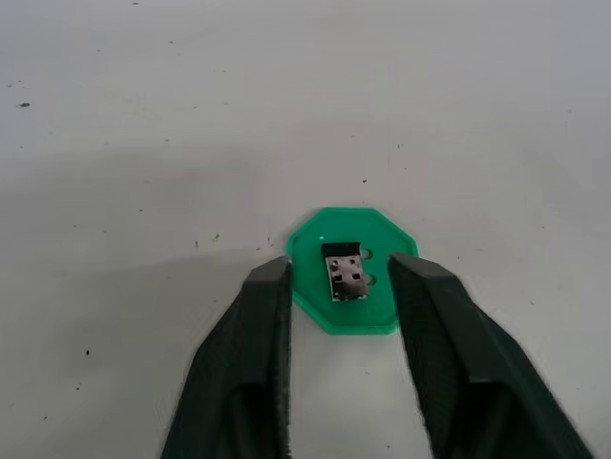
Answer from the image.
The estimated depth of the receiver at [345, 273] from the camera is 13 cm.
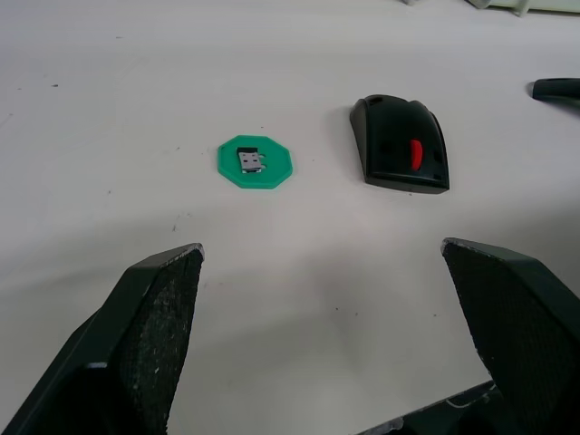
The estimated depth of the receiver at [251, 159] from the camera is 23 cm.
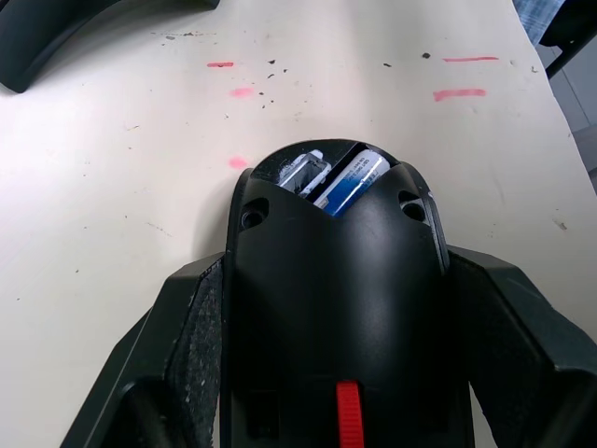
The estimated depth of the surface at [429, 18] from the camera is 17 cm.
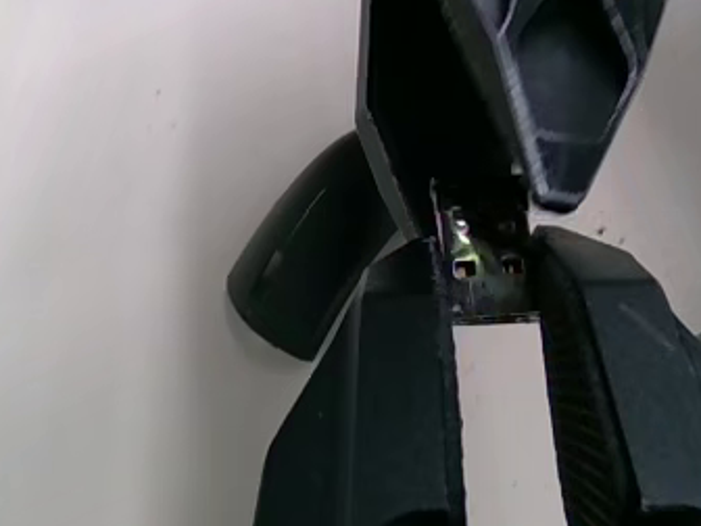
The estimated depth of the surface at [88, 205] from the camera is 39 cm.
